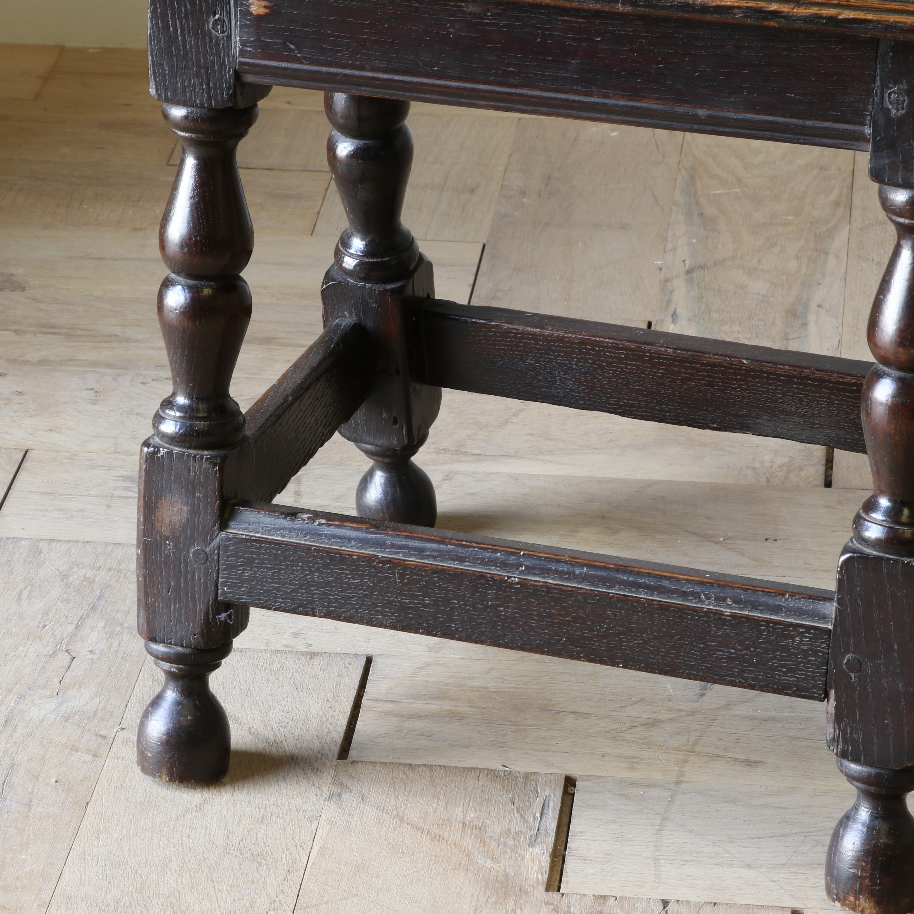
true width of the bun foot at (184,719) (cm): 4.8
real length of the bun foot at (184,719) (cm): 7.5
width of the dark oak stool leg at (192,447) (cm): 4.8
camera-to-dark oak stool leg at (192,447) distance (cm): 111.4
